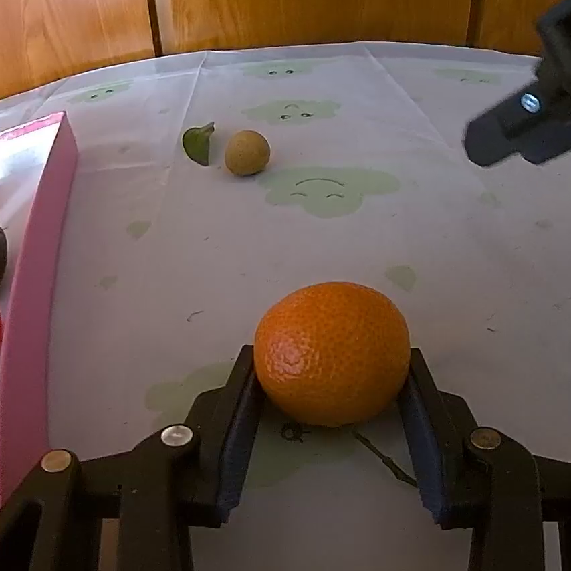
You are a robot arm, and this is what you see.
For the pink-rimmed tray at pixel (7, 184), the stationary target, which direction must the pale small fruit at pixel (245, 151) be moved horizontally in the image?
left
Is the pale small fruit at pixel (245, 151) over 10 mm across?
yes
